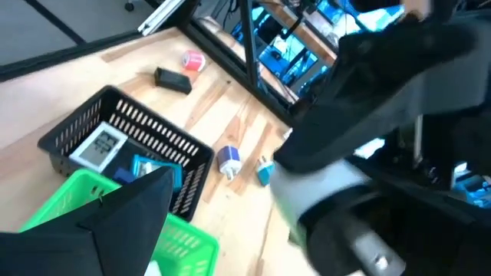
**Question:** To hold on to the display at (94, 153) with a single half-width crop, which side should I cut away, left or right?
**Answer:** right

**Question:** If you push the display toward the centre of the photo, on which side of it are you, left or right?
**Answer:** left

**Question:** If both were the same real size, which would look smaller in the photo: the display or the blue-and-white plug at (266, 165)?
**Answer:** the blue-and-white plug

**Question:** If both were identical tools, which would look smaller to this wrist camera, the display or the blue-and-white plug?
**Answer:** the blue-and-white plug

